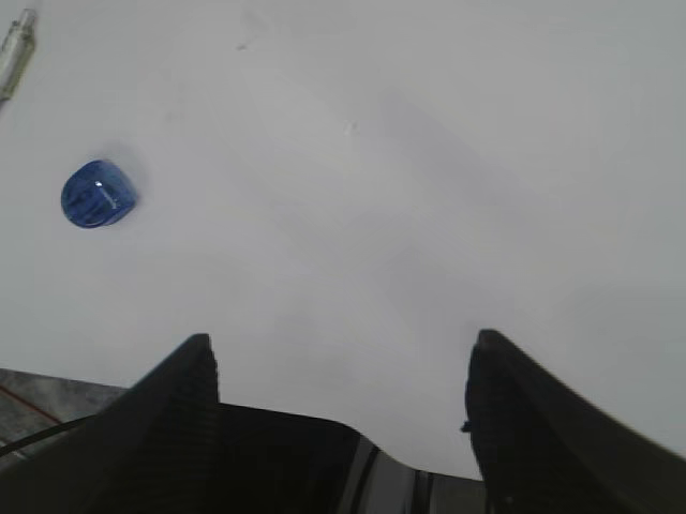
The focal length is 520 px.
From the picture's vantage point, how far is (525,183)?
0.31 meters

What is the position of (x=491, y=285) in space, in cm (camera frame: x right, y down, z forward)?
(8.8, 2.9, 31.8)

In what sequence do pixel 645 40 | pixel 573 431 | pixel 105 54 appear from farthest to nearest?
1. pixel 105 54
2. pixel 645 40
3. pixel 573 431

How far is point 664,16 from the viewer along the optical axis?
287 millimetres

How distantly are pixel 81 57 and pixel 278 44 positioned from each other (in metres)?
0.13

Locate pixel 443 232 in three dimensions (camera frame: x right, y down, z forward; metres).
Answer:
(0.059, -0.002, 0.318)

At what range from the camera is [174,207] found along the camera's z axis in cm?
34.0

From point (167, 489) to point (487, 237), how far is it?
0.26 m

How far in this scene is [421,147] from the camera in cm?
31.3

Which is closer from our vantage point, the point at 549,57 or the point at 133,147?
the point at 549,57

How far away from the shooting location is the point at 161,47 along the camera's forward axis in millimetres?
326

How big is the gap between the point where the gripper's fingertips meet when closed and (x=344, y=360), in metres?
0.22

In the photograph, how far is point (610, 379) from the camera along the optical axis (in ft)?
1.04

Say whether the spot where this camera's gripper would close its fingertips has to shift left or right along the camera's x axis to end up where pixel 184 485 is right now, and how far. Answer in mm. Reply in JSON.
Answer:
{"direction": "left", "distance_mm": 28}

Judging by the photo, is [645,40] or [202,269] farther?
[202,269]

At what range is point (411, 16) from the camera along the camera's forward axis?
11.97 inches

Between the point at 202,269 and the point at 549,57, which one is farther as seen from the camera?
the point at 202,269

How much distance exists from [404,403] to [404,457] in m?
0.04

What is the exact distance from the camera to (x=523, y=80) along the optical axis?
300 mm

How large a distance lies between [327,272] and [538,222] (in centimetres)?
13.0

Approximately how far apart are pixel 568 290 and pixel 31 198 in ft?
1.14

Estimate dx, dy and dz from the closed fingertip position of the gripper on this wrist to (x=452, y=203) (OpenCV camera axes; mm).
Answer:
(65, -45, 193)

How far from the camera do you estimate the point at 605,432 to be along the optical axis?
0.255 feet

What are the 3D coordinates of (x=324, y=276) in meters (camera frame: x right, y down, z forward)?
(-0.013, 0.025, 0.332)

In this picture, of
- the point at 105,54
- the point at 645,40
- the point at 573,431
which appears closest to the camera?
the point at 573,431

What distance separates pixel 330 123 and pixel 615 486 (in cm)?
27.7

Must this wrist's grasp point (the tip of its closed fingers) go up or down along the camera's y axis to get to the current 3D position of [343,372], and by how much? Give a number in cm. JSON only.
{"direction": "down", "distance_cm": 6.2}
